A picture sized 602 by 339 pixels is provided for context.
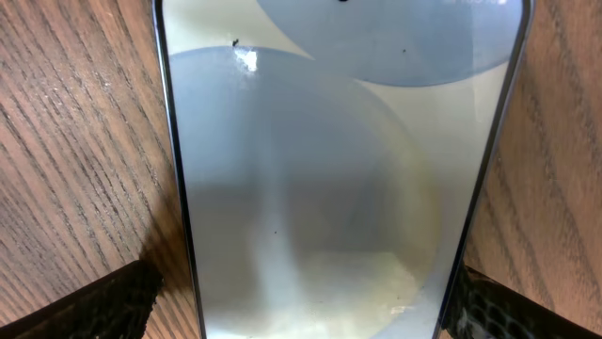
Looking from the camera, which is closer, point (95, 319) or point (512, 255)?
point (95, 319)

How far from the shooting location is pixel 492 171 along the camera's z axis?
0.084 metres

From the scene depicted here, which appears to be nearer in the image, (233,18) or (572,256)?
(233,18)

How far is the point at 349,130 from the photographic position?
0.077m

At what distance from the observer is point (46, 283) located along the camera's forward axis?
0.098 m

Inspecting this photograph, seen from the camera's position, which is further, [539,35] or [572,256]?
[572,256]

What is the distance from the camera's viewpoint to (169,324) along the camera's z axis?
0.105 meters

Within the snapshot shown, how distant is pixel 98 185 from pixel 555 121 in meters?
0.124

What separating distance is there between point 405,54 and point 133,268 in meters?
0.092

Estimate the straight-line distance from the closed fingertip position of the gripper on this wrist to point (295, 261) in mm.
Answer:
8

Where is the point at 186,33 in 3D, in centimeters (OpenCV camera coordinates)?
(-2.6, -3.1, 6.9)

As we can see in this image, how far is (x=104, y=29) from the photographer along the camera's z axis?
69 millimetres

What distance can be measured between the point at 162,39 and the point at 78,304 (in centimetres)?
6.2

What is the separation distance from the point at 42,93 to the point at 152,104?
0.027m

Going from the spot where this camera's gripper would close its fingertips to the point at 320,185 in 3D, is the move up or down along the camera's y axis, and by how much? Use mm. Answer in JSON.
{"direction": "up", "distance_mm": 30}

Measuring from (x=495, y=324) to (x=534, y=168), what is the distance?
4.3 cm

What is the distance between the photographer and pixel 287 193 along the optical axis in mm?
83

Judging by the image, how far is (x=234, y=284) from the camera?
0.094 metres

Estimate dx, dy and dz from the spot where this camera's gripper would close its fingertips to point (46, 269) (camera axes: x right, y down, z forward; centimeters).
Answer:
(-8.0, -0.2, 0.1)

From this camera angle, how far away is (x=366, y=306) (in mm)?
96

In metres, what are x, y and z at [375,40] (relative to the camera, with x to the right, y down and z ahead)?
(0.017, -0.029, 0.069)

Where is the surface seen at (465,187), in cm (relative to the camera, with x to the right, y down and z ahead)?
(4.5, 0.5, 8.4)

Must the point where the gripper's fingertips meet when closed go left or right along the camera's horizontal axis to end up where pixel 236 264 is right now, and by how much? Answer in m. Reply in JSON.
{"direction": "left", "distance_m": 0.019}

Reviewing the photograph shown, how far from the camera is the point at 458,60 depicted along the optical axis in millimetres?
71

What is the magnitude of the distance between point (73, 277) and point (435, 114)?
0.119 m
